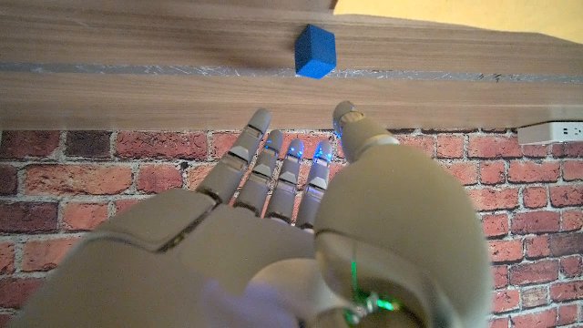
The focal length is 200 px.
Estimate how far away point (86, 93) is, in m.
0.260
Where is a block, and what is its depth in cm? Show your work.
Position in the image: (315, 50)
Edges: (294, 51), (335, 51)
Span in pixels = 335 - 294 = 41 px
Physical span ≈ 3.5 cm
Distance = focal length × physical span / span in pixels = 200 × 3.5 / 41 = 17.1 cm
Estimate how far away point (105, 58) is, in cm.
19.0
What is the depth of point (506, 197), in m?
0.586
